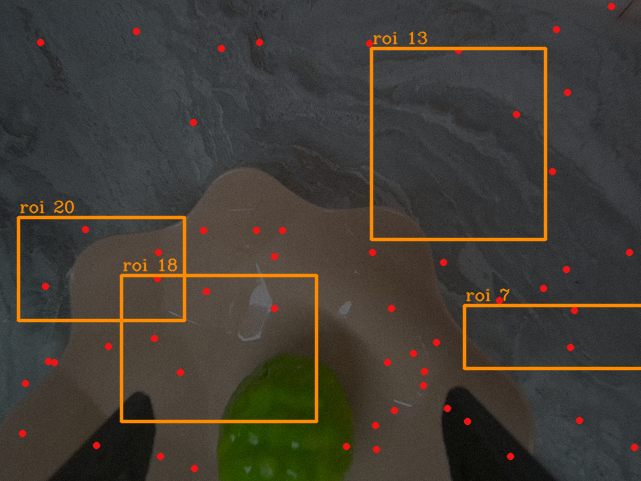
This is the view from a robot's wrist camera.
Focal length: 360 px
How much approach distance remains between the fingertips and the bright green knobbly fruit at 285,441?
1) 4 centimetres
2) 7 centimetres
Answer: 1
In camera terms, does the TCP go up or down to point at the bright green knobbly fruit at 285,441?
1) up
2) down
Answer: 2
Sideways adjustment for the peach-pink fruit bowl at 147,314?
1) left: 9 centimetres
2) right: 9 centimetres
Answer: 1
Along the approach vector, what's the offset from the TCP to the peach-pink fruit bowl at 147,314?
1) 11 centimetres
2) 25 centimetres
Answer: 1
